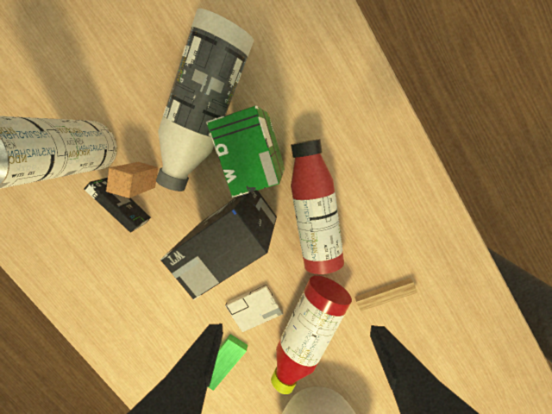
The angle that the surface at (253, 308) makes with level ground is 0 degrees.
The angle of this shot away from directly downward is 15 degrees.
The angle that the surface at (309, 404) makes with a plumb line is 11 degrees.
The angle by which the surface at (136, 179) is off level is 90 degrees.
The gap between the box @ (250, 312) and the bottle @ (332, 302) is 1 cm.
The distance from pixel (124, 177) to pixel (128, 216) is 6 cm.
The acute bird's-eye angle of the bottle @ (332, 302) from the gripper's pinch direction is 68 degrees.
